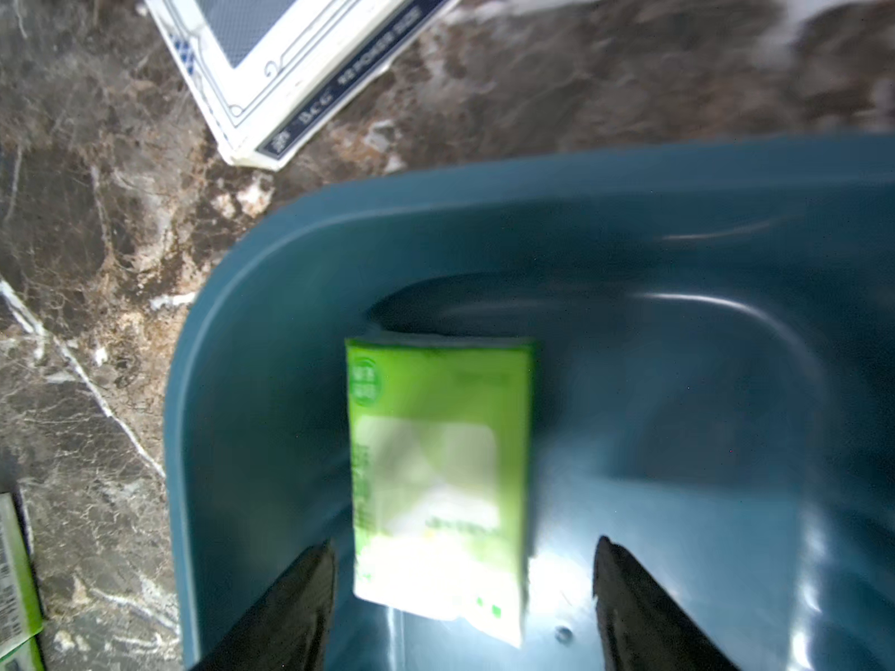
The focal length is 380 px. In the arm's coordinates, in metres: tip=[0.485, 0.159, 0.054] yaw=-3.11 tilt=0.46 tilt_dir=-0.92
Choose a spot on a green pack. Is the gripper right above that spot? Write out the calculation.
Green pack: at (440, 395)
Where the gripper would land: (464, 552)
Offset right in the image ≈ -0.007 m
Offset up in the image ≈ 0.038 m
Image right, in the arm's axes = (cos(yaw), sin(yaw)) = (cos(-3.11), sin(-3.11)) = (-1.000, -0.032)
Image up, in the arm's axes = (-sin(yaw), cos(yaw)) = (0.032, -1.000)
Move = offset right × image right + offset up × image up = -0.007 × (-1.000, -0.032) + 0.038 × (0.032, -1.000) = (0.008, -0.038) m
New position = tip + move = (0.485, 0.159) + (0.008, -0.038) = (0.493, 0.121) m
Distance to move = √(0.008² + (-0.038)²) = 0.039 m
Lined up (within 0.02 m)? 0.039 ≥ 0.02, so no
